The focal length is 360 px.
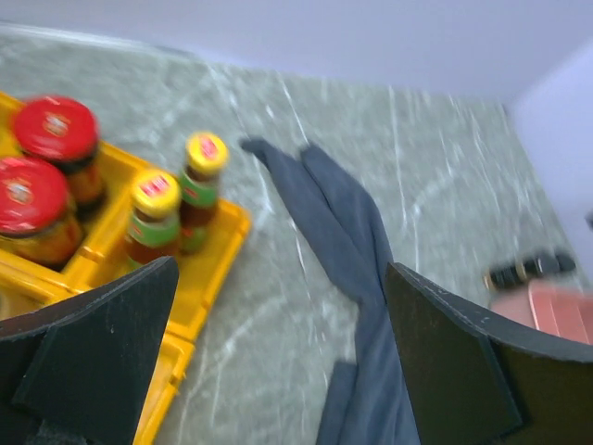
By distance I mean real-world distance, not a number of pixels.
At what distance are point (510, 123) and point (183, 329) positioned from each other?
851mm

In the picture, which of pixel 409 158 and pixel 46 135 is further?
pixel 409 158

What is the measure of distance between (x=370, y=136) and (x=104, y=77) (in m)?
0.430

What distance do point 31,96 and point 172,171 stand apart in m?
0.197

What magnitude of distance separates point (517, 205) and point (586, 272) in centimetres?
19.5

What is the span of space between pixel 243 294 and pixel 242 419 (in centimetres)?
13.9

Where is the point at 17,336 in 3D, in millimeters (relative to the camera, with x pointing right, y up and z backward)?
(-54, -21, -69)

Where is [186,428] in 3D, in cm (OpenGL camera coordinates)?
(-11.2, -21.1, -37.2)

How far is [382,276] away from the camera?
50.4 cm

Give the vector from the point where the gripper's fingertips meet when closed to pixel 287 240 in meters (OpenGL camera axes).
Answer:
(-0.005, -0.004, -0.353)

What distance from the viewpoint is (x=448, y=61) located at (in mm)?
695

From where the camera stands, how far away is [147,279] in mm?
121

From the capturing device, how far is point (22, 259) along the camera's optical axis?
0.312m

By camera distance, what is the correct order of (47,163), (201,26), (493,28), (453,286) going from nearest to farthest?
(47,163) → (201,26) → (453,286) → (493,28)

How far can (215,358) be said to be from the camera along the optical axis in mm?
409

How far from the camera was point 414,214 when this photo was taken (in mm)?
608

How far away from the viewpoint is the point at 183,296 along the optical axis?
1.383 feet

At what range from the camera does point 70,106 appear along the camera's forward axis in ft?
1.055

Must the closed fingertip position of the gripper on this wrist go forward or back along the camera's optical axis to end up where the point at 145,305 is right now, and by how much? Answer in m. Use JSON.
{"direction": "back", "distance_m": 0.031}

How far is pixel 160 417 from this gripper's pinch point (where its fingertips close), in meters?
0.237

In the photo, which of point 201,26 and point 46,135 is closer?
point 46,135

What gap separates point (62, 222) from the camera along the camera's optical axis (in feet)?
1.001

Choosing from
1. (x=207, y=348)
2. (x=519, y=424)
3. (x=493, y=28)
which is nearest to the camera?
(x=519, y=424)

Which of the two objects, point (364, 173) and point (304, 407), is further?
point (364, 173)

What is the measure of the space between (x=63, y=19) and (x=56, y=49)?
0.041 m

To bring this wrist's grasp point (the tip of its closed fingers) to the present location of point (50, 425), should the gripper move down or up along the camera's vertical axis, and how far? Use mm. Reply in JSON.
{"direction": "down", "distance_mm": 25}

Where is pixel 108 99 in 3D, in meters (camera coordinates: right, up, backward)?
(-0.256, 0.172, -0.494)
